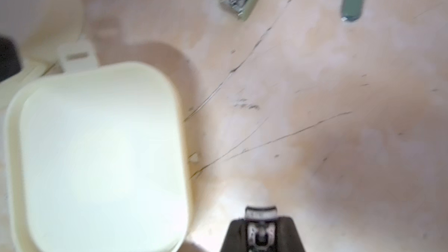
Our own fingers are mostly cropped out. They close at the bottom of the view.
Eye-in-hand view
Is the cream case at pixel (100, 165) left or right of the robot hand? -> Left.
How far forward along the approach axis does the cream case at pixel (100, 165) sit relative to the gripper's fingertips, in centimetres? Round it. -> About 6 centimetres.
